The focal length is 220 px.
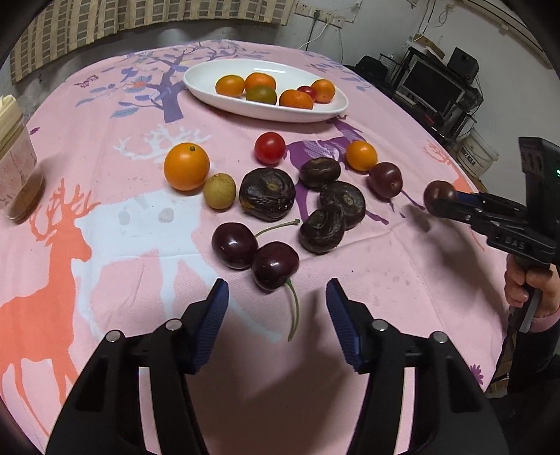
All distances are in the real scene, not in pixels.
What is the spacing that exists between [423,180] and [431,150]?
0.16 metres

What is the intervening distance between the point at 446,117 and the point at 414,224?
47.34 inches

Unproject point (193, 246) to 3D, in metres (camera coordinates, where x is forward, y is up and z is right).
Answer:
(0.138, -0.011, -0.057)

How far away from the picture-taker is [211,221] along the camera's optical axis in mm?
153

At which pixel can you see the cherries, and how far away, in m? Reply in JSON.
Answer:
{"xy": [275, 265], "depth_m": 0.121}

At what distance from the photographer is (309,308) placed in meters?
0.13

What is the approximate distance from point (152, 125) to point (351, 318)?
0.27 m

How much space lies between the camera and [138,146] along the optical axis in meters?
0.18

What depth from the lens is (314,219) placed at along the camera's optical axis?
154 mm

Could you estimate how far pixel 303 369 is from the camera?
0.362 feet

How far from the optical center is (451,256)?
0.19m

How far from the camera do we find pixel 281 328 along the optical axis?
4.82 inches

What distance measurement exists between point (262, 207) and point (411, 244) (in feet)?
0.50

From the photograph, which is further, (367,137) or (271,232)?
(367,137)

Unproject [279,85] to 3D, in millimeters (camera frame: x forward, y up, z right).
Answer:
(322, 257, 4)

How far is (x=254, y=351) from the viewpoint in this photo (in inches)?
4.38

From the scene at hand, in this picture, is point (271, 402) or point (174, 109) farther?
point (174, 109)
